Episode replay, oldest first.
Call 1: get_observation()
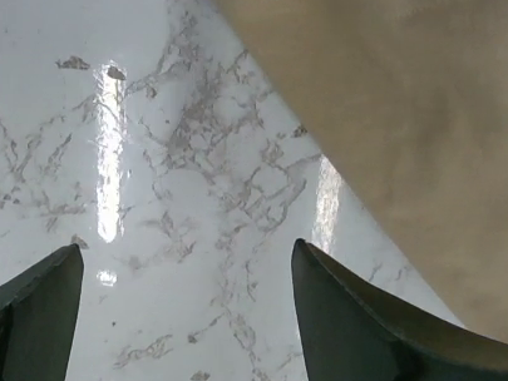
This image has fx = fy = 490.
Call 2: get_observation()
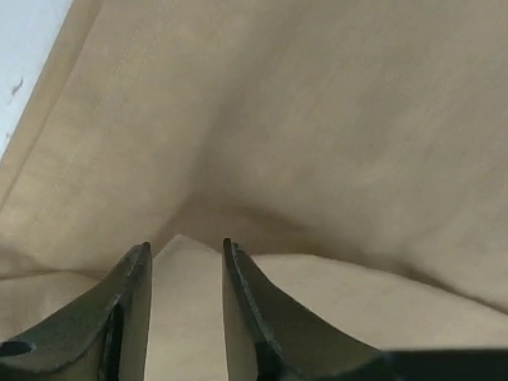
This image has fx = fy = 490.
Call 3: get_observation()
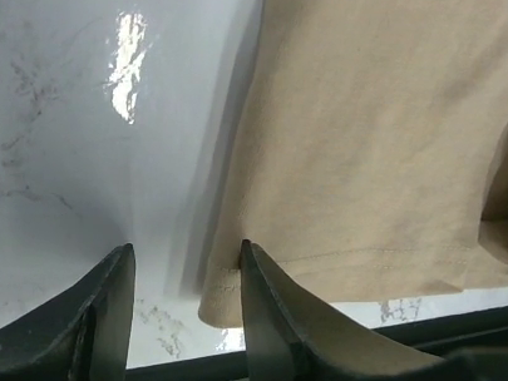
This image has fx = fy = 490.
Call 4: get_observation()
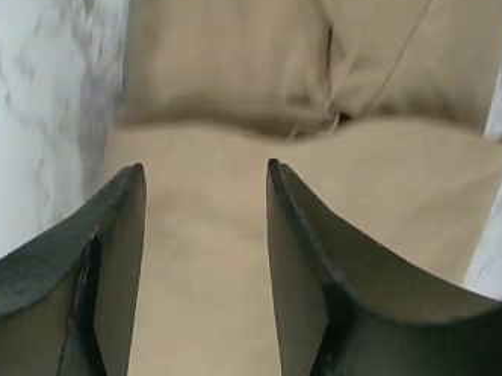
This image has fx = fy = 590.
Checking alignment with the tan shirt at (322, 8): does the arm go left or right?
Right

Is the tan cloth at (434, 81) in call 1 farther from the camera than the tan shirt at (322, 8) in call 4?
Nope

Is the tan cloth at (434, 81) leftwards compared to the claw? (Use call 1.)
Nope

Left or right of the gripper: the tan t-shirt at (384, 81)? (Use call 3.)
Right

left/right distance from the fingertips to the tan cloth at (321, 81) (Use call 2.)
Right: 5.0 cm

